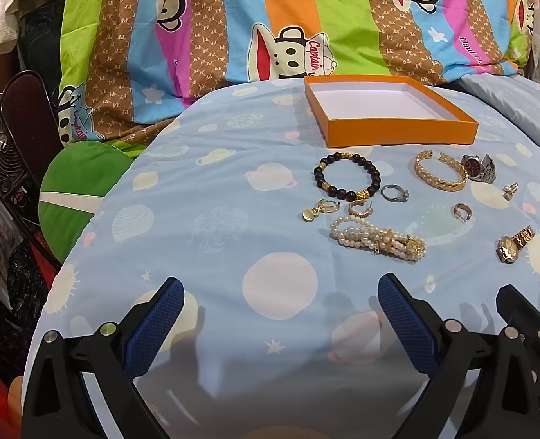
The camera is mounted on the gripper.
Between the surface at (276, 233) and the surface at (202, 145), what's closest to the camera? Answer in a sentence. The surface at (276, 233) is the nearer one.
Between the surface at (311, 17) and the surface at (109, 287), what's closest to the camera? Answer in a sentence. The surface at (109, 287) is the nearer one.
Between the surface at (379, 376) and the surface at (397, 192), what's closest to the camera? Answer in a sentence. The surface at (379, 376) is the nearer one.
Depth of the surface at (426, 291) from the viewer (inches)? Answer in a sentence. It's about 4.8 inches away.
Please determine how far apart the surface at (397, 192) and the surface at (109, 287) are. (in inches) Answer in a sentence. That's roughly 9.9 inches.
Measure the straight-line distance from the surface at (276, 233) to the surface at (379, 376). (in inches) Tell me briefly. About 4.7 inches, straight-line.
